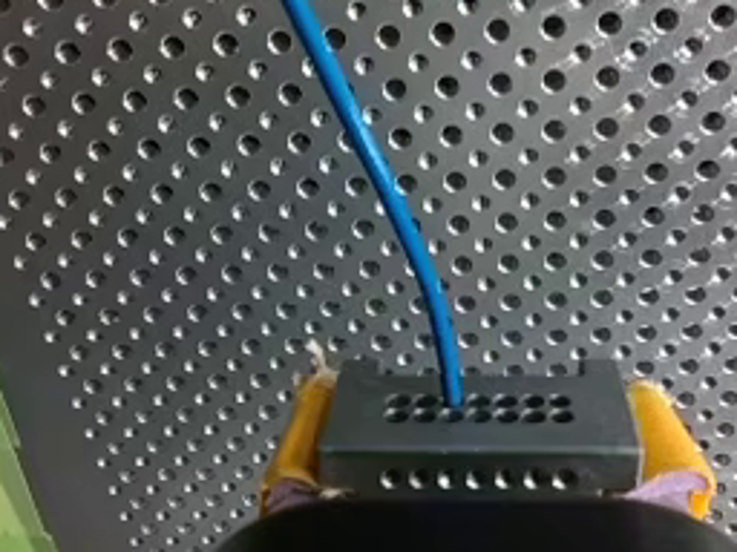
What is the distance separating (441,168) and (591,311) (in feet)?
0.314

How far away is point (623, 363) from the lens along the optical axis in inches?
15.35

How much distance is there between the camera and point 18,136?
14.34 inches

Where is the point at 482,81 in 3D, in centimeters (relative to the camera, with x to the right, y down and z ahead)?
(4.3, -7.3, 32.5)

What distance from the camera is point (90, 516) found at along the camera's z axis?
1.598 feet

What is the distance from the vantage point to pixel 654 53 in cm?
31.0

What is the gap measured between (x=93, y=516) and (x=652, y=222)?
33.4 centimetres

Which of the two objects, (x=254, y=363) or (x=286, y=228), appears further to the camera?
(x=254, y=363)

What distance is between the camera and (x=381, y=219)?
363 millimetres

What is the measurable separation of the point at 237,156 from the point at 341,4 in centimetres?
7.7

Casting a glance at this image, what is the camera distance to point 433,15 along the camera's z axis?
0.314 meters

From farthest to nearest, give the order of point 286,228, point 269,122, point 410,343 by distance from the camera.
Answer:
1. point 410,343
2. point 286,228
3. point 269,122

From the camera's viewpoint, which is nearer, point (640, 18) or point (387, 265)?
point (640, 18)

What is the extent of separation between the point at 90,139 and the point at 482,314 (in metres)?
0.176

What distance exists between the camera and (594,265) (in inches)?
14.29

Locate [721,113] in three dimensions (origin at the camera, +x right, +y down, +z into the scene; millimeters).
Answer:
(134, -62, 319)

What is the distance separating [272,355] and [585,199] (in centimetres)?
16.2

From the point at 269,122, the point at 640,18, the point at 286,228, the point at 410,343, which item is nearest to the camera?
the point at 640,18

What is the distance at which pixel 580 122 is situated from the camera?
32.8 centimetres

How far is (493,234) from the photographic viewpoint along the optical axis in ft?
1.181

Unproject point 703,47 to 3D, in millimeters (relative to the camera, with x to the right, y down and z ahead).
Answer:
(122, -84, 306)

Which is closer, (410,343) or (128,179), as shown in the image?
(128,179)

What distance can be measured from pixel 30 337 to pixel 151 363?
5.5 cm
